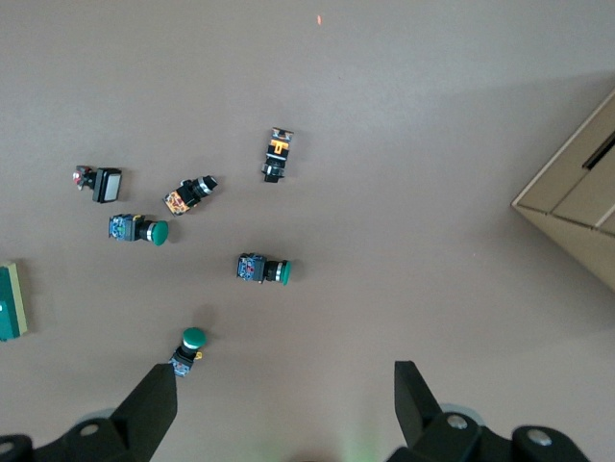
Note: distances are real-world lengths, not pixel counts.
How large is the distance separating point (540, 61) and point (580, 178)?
6.99 inches

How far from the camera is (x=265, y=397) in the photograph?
0.65m

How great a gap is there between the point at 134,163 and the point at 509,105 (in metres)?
0.55

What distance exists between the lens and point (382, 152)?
54.4cm

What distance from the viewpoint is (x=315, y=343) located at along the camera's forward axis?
0.62m

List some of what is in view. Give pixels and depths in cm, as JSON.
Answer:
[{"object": "green-capped buttons", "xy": [259, 269], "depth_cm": 56.2}]

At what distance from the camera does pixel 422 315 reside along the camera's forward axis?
0.61 metres

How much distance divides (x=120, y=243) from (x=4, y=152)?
213mm

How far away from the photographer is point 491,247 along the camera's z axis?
1.892ft

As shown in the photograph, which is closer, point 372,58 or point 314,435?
point 372,58

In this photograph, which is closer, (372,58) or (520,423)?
(372,58)

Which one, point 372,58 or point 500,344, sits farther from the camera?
point 500,344

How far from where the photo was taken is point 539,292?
23.37 inches

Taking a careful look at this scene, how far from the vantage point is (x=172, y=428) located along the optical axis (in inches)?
26.38

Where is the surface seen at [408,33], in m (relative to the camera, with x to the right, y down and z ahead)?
(0.135, -0.272, 0.505)

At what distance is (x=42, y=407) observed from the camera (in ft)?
2.18

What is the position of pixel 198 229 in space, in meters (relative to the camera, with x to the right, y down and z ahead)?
(-0.173, -0.005, 0.577)

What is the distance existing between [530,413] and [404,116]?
560 millimetres
